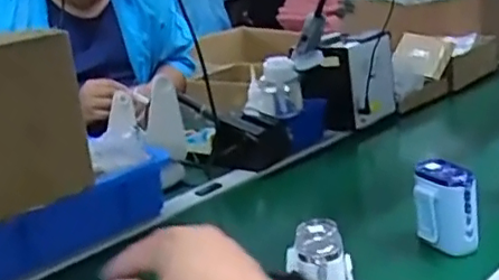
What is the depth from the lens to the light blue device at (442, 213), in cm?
69.7
